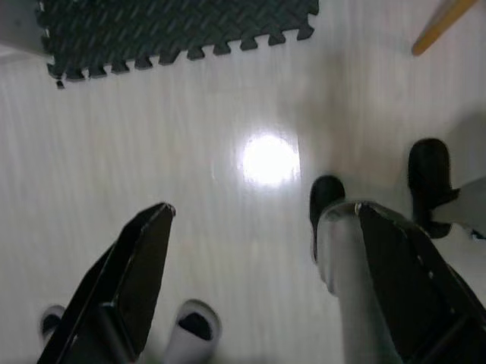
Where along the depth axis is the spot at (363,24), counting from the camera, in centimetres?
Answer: I'd estimate 55.0 centimetres.
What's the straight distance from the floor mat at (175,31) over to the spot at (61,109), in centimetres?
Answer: That's roughly 32.1 centimetres.
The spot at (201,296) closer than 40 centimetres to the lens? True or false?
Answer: false
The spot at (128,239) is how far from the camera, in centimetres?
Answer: That's 8.0 centimetres.
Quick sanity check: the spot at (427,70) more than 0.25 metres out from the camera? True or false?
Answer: true
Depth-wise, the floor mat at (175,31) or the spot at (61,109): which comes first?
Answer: That would be the floor mat at (175,31).
